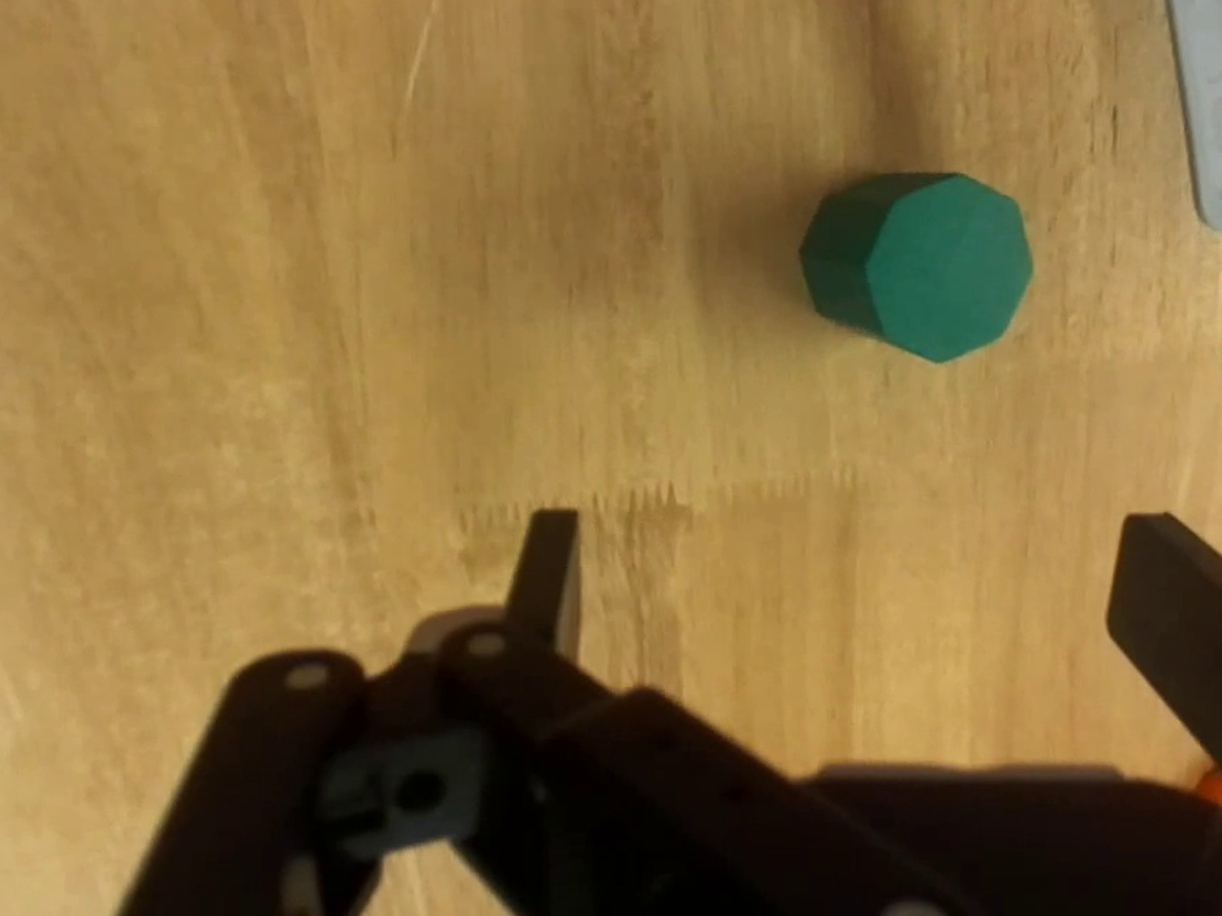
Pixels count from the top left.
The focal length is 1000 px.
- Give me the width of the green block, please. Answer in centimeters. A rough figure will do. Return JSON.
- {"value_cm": 5}
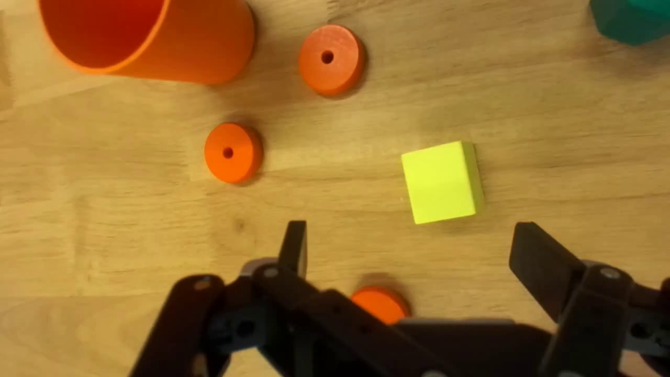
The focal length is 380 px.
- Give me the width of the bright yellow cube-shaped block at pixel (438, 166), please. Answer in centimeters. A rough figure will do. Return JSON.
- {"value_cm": 4}
